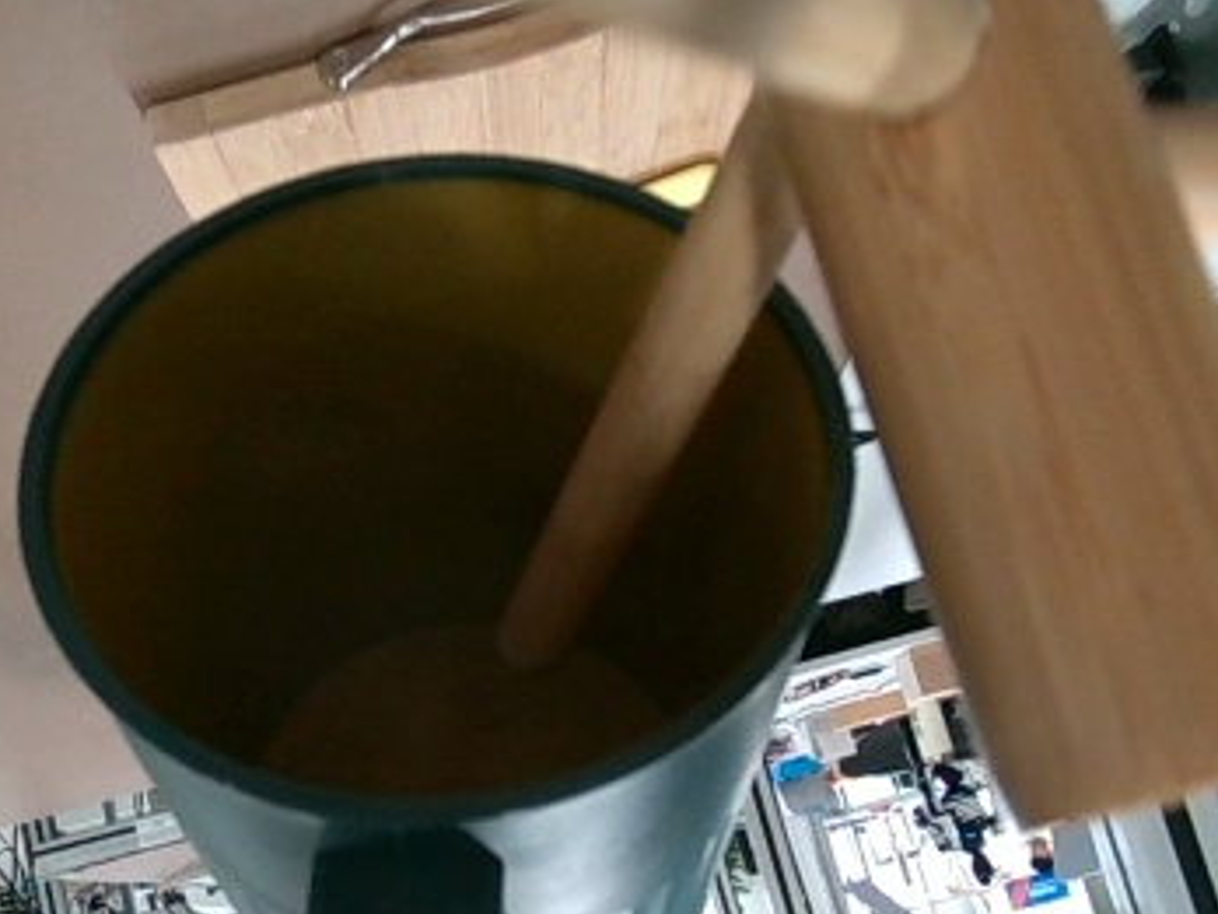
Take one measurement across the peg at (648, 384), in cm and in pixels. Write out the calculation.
True span ≈ 1.0 cm
Edges: (618, 369), (702, 411)
Apparent span = √((702 − 618)² + (411 − 369)²) = 94 px
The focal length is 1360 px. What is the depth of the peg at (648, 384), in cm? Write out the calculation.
Distance from the camera = focal length × true span ÷ apparent span = 1360 × 1.0 ÷ 94 = 14.5 cm
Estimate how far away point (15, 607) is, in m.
0.922
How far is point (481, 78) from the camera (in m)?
0.454
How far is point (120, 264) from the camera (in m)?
0.539
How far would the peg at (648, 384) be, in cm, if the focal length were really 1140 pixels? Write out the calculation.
Distance from the camera = focal length × true span ÷ apparent span = 1140 × 1.0 ÷ 94 = 12.1 cm
